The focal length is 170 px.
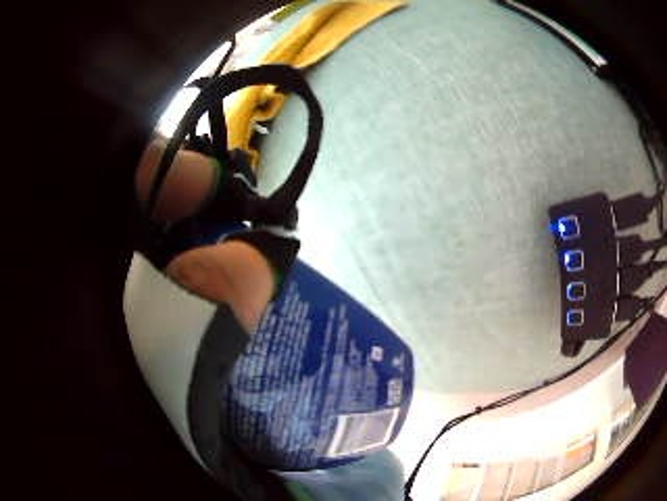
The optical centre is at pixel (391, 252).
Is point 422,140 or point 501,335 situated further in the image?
point 501,335

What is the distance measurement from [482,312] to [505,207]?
0.098 meters

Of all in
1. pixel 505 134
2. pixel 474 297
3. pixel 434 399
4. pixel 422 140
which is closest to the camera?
pixel 505 134

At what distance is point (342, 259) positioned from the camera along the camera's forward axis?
0.545 feet

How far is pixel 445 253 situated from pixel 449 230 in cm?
2.0

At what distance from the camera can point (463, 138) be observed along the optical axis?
87 millimetres

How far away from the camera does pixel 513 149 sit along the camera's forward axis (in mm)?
73

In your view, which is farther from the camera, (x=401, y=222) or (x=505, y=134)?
(x=401, y=222)

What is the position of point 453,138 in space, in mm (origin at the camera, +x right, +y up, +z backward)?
(40, 73, -90)

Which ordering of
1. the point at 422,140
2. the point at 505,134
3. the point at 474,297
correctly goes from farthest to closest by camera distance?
the point at 474,297, the point at 422,140, the point at 505,134

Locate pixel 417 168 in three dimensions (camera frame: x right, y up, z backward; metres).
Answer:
(0.019, 0.059, -0.108)

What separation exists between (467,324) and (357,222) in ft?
0.482

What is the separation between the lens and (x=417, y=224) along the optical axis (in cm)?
12.8

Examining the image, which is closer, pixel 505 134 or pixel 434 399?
pixel 505 134

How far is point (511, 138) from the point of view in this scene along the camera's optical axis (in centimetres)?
7.0

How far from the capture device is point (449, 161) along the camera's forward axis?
0.099m

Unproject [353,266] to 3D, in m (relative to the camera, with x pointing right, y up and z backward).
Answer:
(-0.037, -0.013, -0.164)

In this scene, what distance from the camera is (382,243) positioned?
0.479 feet

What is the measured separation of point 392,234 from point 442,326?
112 mm

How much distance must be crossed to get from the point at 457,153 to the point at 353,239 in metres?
0.109

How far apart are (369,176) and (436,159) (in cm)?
5.1

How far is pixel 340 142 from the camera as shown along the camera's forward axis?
11.5 cm

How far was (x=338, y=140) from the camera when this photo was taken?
115mm
